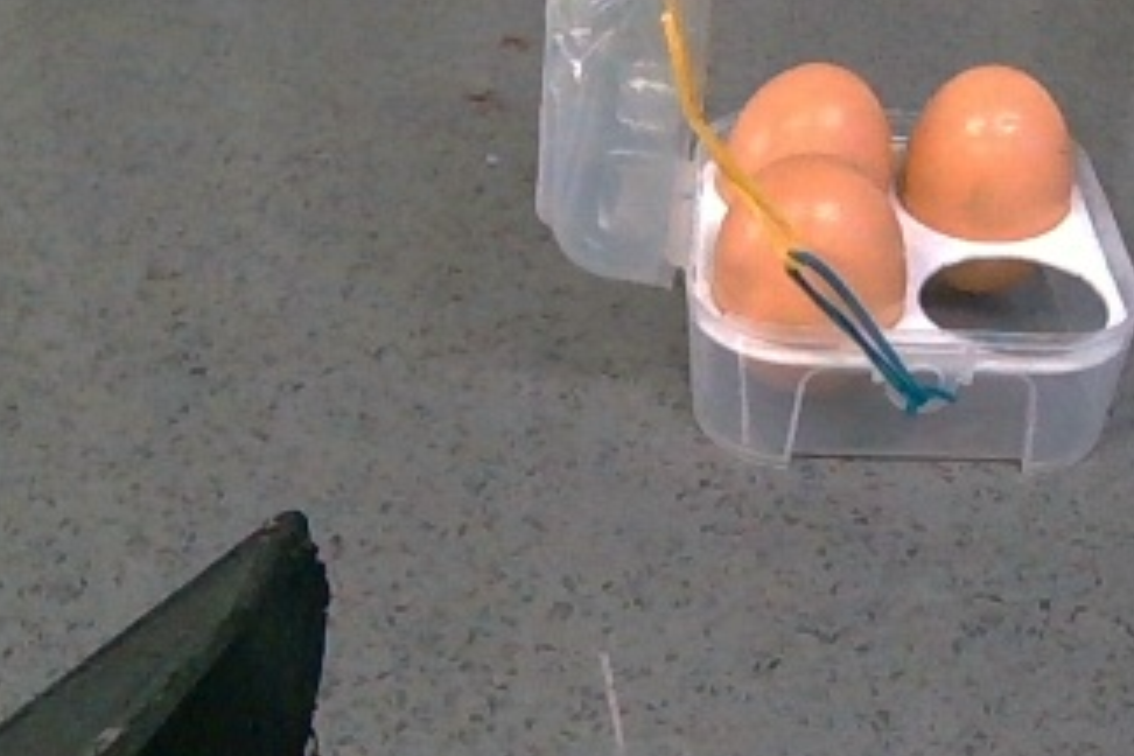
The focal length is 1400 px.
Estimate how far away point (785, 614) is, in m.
0.268
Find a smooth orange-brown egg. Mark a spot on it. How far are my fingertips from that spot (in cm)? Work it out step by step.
Where the fingertips would meet: at (889, 569), depth: about 10.2 cm
Smooth orange-brown egg: at (992, 145), depth: about 32.3 cm
Ahead = object depth - fingertip depth = 32.3 - 10.2 = 22.1 cm
Right of the fingertips: about 4.3 cm
Down from the fingertips: about -5.1 cm
Distance = sqrt(ahead^2 + right^2 + down^2) = sqrt(22.1^2 + 4.3^2 + (-5.1)^2) = 23.1 cm
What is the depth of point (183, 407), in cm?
31.2
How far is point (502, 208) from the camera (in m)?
0.392
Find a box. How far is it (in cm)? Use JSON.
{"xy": [1023, 358], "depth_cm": 28.9}
